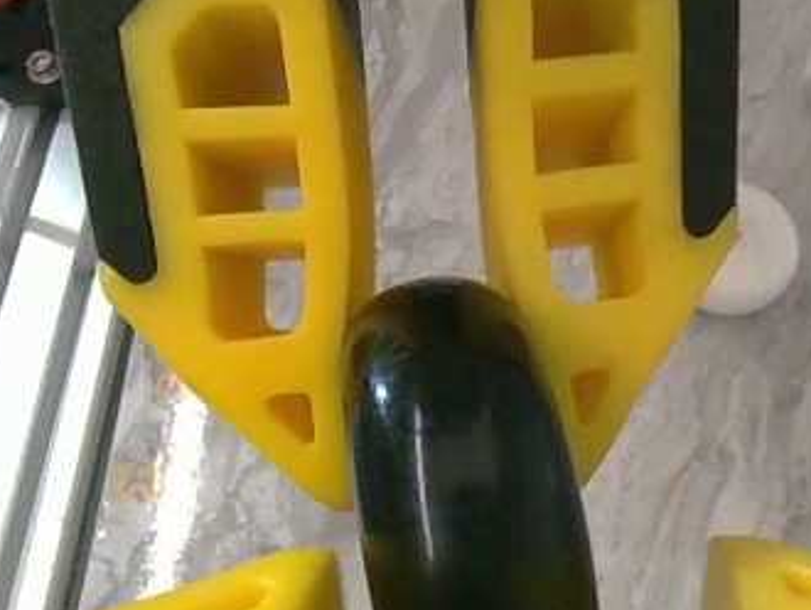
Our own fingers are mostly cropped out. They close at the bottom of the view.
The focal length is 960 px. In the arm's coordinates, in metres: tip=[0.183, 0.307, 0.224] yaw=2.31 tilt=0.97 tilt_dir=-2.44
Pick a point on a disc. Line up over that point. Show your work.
Disc: at (475, 549)
Spot straight below the gripper: (525, 591)
Error right in the image ~ -0.005 m
Error up in the image ~ 0.000 m
Image right, in the arm's axes = (cos(yaw), sin(yaw)) = (cos(2.31), sin(2.31)) = (-0.674, 0.739)
Image up, in the arm's axes = (-sin(yaw), cos(yaw)) = (-0.739, -0.674)
Move = error right * image right + error up * image up = -0.005 * (-0.674, 0.739) + 0.000 * (-0.739, -0.674) = (0.003, -0.004) m
Target = tip + move = (0.183, 0.307) + (0.003, -0.004) = (0.186, 0.303) m
Length of the move = sqrt(0.003**2 + (-0.004)**2) = 0.005 m
Already lined up (within 0.02 m)? 0.005 < 0.02, so yes
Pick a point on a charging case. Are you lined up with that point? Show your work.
Charging case: at (758, 254)
Spot straight below the gripper: (525, 591)
Error right in the image ~ 0.093 m
Error up in the image ~ 0.140 m
Image right, in the arm's axes = (cos(yaw), sin(yaw)) = (cos(2.31), sin(2.31)) = (-0.674, 0.739)
Image up, in the arm's axes = (-sin(yaw), cos(yaw)) = (-0.739, -0.674)
Move = error right * image right + error up * image up = 0.093 * (-0.674, 0.739) + 0.140 * (-0.739, -0.674) = (-0.166, -0.026) m
Target = tip + move = (0.183, 0.307) + (-0.166, -0.026) = (0.017, 0.281) m
Length of the move = sqrt((-0.166)**2 + (-0.026)**2) = 0.168 m
Lined up (within 0.02 m)? 0.168 >= 0.02, so no
